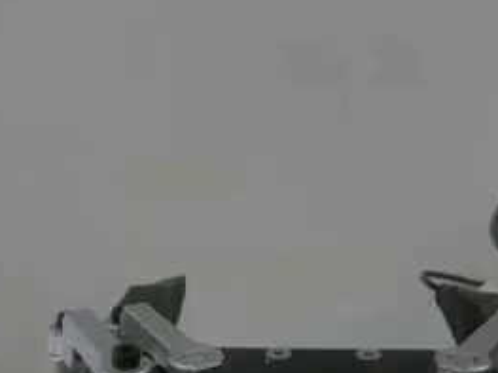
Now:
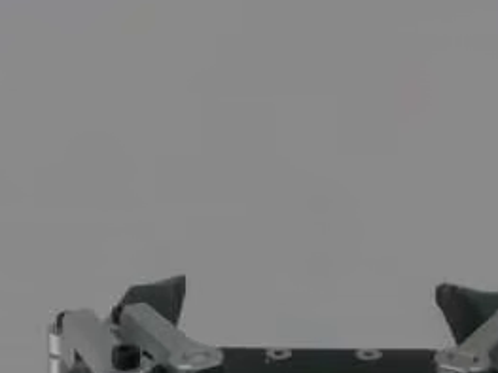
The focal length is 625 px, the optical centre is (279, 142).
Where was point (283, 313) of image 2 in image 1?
[349, 148]
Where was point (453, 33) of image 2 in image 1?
out of view
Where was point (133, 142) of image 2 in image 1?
out of view
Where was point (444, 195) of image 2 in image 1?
out of view
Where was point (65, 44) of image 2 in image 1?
out of view
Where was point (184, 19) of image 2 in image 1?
out of view
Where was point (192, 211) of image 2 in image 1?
[313, 39]
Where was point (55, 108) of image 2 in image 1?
out of view
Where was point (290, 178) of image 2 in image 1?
[397, 47]
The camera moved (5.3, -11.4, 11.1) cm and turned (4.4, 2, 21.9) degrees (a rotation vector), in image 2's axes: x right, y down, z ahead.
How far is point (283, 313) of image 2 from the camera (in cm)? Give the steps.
Match in image 1: (349, 148)
Lens distortion: small
Corrected for the turn = (349, 148) rotated by (-4.4, -2, -21.9) degrees = (334, 172)
Parallax in y = 172 - 313 = -141 px
Pixels from centre = 172 - 142 = 30 px
Depth = (focal length × move down - pixels from centre × move ahead) / parallax = (625 × (-11.4) - 30 × 11.1) / (-141) = (-7125 - 333) / (-141) = -7458 / (-141) = 52.9 cm
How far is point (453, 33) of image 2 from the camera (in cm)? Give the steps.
Match in image 1: out of view, so can't triangulate
Depth by eye ≈ 56.5 cm
